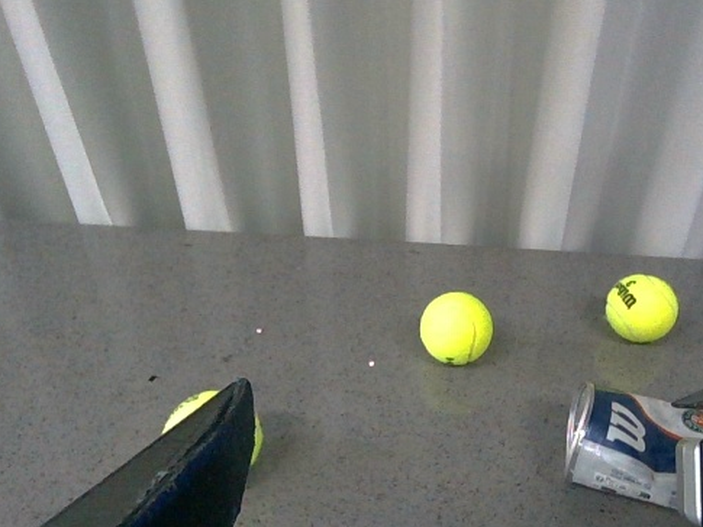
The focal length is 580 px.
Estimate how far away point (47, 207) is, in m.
0.78
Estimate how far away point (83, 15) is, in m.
0.63
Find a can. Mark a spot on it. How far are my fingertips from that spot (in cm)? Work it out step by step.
Where the fingertips would meet: at (483, 405), depth ≈ 10.2 cm
Can: at (625, 435), depth ≈ 38.6 cm
Forward = object depth - fingertip depth = 38.6 - 10.2 = 28.4 cm
Right of the fingertips ≈ 12.0 cm
Down from the fingertips ≈ 8.0 cm
Total distance = √(forward² + right² + down²) = √(28.4² + 12.0² + 8.0²) = 31.9 cm
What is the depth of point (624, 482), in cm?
38.4
